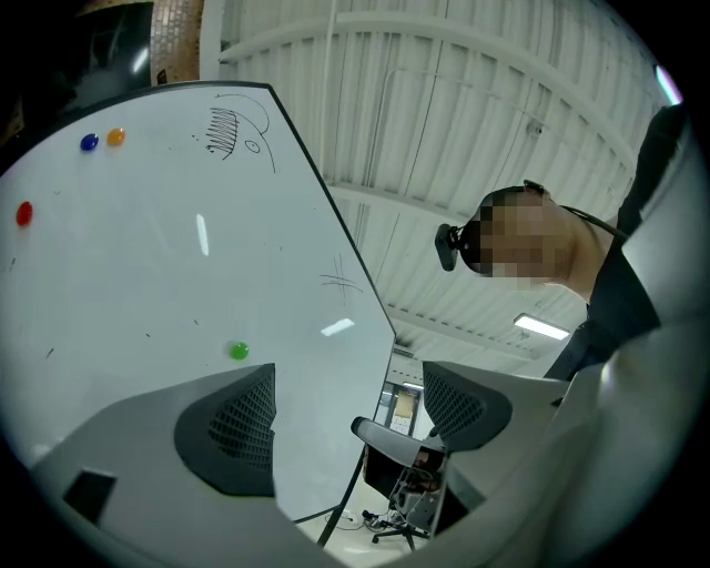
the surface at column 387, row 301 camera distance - 2.67 m.
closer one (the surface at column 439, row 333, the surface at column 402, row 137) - The surface at column 402, row 137.
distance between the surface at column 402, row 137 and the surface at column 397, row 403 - 5.89 m.
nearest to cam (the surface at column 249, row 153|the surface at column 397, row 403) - The surface at column 249, row 153.
